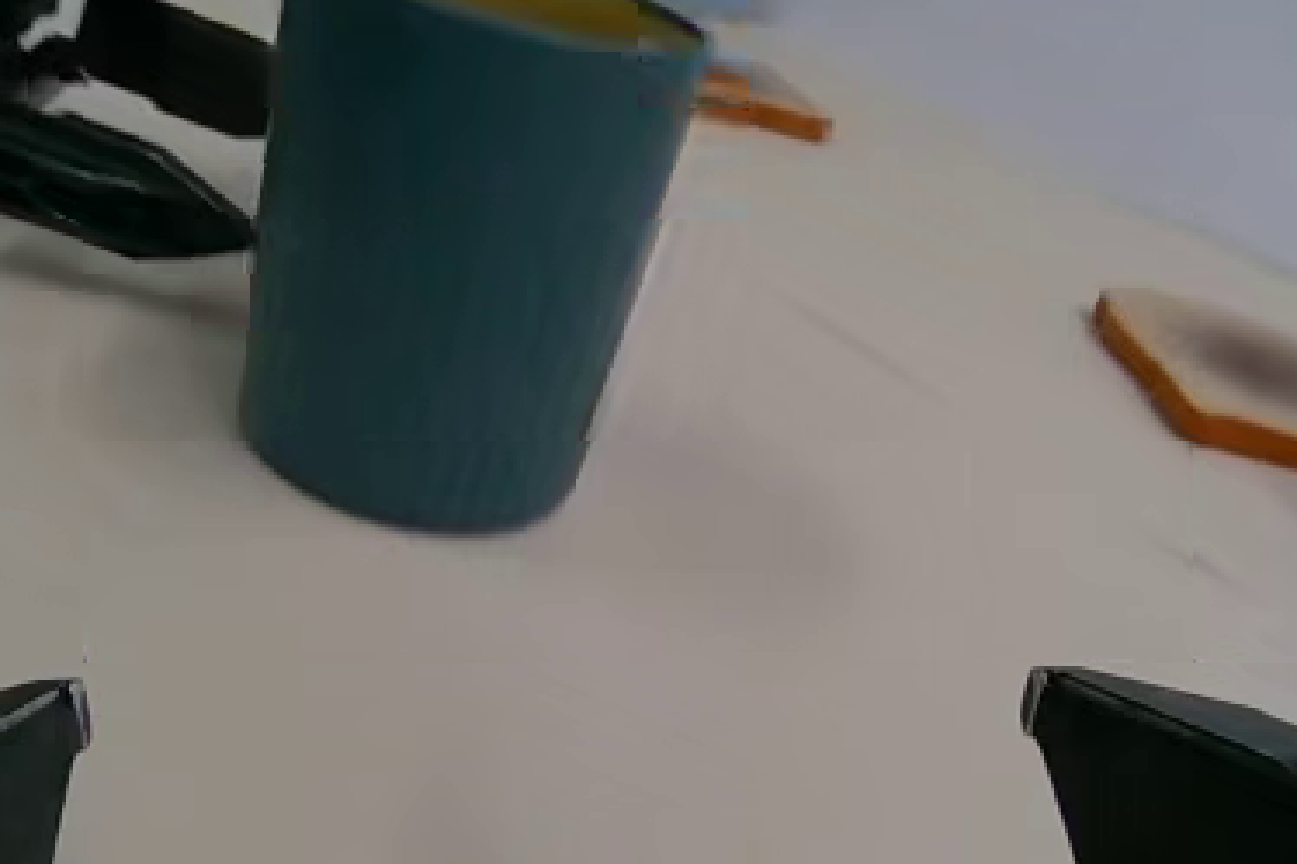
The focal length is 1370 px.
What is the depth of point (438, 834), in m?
0.20
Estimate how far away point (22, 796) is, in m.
0.09
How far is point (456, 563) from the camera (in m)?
0.26
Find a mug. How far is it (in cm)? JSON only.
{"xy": [459, 227], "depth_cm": 23.3}
